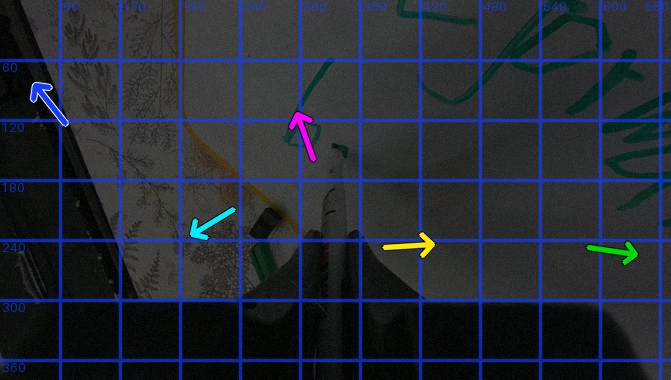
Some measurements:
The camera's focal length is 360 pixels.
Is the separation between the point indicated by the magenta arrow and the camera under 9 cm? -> no
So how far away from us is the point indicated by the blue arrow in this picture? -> 30.5 cm
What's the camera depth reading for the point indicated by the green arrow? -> 13.0 cm
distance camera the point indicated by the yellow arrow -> 18.9 cm
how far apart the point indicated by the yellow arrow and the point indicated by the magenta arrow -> 9.9 cm
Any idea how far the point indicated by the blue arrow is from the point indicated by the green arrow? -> 42.2 cm
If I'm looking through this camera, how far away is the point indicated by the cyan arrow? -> 29.5 cm
